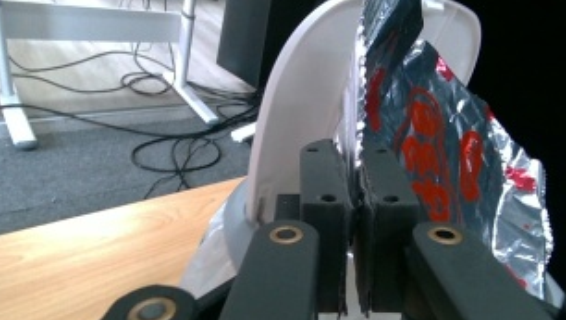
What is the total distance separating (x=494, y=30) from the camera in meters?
1.106

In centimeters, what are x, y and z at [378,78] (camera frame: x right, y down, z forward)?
(3.2, -2.7, 13.1)

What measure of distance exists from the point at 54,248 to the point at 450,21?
462 mm

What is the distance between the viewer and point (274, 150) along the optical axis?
7.25 inches

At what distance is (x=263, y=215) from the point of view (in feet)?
0.675

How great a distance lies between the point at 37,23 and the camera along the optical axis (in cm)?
166.3

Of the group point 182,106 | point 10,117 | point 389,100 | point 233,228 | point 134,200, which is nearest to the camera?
point 389,100

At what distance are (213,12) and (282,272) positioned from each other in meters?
3.533

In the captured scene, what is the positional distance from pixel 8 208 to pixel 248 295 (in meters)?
1.496

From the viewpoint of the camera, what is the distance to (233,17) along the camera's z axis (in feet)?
6.901

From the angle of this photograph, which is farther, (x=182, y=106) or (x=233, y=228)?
(x=182, y=106)

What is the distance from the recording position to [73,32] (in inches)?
69.10

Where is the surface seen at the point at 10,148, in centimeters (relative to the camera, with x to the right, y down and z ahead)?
(-97.1, -3.8, 151.5)

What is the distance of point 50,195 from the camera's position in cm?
138.1

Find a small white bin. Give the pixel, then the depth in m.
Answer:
(304, 97), 0.175 m

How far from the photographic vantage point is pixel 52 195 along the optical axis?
4.540 feet

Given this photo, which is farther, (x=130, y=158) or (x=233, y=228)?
(x=130, y=158)

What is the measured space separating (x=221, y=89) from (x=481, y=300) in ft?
7.545
